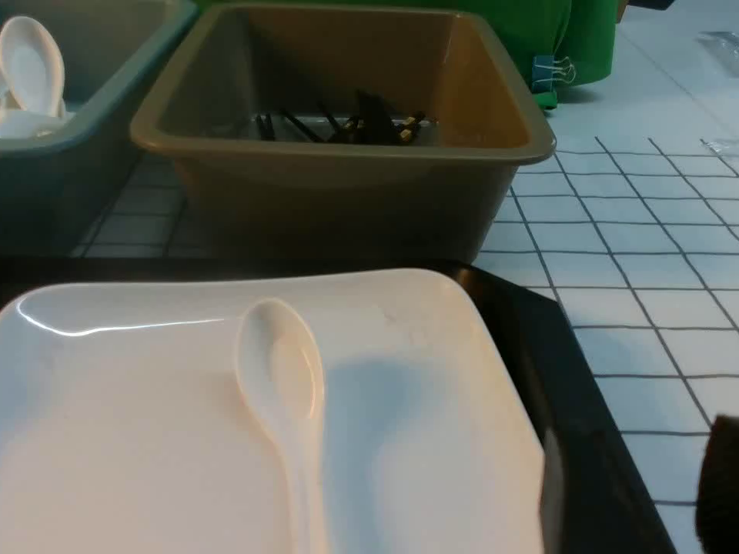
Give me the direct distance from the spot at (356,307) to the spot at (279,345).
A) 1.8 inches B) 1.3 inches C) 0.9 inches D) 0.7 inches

A

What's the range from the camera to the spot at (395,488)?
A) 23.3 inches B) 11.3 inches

B

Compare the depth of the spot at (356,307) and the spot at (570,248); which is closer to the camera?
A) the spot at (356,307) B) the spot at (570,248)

A

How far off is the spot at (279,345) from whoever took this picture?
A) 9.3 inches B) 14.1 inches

B

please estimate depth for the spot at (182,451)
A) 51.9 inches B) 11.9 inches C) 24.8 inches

B

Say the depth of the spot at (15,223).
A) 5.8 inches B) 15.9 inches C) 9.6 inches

B

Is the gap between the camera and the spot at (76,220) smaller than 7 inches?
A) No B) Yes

A

